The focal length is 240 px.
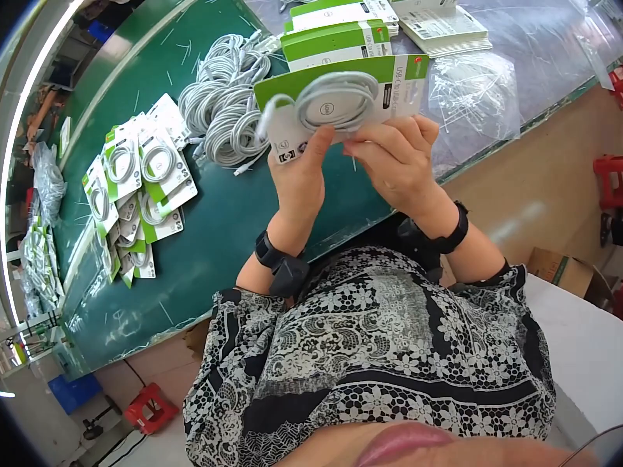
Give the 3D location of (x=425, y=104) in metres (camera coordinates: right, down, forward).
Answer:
(0.196, -0.227, 0.339)

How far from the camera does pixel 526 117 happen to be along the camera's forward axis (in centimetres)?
29.2

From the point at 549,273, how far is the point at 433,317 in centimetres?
133.5

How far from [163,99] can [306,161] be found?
1.574ft

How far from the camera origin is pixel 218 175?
44.0 cm

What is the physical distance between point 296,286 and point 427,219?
174 millimetres

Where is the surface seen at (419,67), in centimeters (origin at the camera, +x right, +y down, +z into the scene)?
(10.9, -17.3, 18.5)

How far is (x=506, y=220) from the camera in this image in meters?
1.91

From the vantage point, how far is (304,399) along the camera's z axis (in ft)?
0.60

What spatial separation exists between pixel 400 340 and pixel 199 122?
43.8 cm

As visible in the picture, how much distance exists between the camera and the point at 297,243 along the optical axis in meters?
0.31

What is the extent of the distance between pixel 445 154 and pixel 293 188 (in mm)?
277

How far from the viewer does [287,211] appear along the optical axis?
27.8cm

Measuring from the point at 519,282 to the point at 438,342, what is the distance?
0.615ft

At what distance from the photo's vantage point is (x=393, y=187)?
223 mm

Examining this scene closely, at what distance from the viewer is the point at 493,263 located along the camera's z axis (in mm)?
269

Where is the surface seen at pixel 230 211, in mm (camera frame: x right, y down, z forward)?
(-158, -42, 447)

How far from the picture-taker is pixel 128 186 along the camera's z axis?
38.9cm
